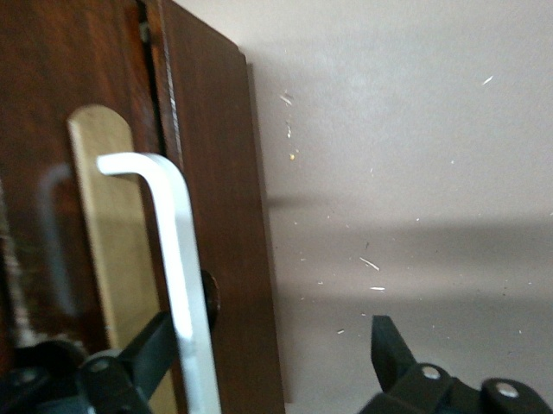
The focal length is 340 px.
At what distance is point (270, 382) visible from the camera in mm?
267

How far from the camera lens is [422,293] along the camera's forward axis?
0.25m

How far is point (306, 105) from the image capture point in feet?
0.85

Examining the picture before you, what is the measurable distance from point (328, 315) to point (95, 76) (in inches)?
9.18

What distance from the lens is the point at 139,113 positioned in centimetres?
16.0

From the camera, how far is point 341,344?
28.0 cm

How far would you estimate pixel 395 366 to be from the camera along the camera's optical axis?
0.11 meters

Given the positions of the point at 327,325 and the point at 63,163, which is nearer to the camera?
the point at 63,163

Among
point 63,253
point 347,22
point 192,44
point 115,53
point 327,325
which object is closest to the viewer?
point 63,253

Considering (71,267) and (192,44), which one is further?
(192,44)

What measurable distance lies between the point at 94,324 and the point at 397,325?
0.22 m

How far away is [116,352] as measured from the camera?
0.440ft

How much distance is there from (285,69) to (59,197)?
194mm

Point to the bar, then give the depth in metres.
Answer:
[186, 285], 0.132 metres

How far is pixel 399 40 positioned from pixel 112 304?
23.7 centimetres

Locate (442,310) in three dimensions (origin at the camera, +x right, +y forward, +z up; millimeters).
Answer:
(122, 249, -75)

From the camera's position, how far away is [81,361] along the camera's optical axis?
0.12 metres

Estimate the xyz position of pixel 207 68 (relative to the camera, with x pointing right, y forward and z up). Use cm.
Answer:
(-4.4, 20.4, 8.7)
